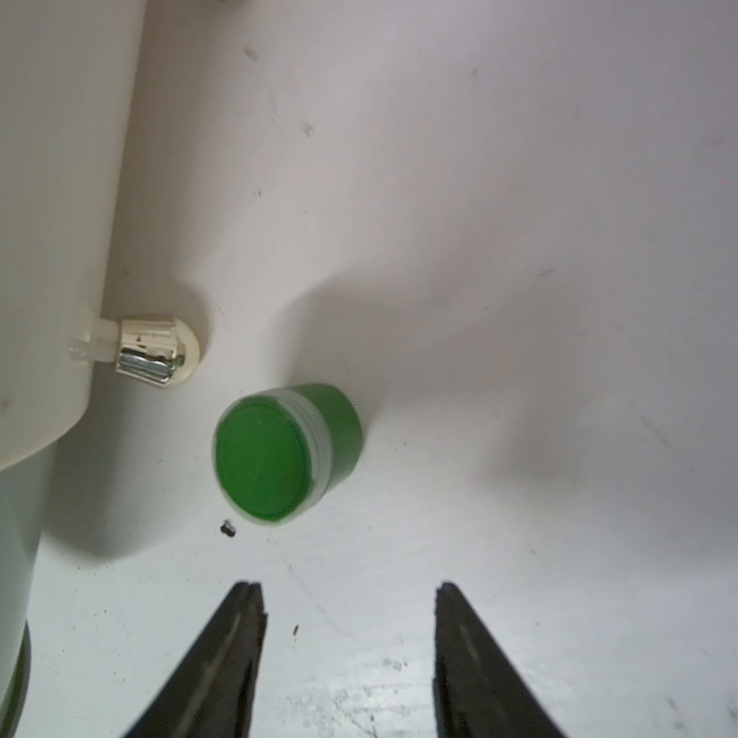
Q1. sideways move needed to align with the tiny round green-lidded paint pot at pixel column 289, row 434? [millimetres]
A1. Left 13 millimetres

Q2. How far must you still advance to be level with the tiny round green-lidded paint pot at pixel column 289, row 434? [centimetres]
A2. 2.5 centimetres

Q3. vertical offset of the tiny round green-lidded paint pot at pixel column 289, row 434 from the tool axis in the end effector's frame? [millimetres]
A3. Up 27 millimetres

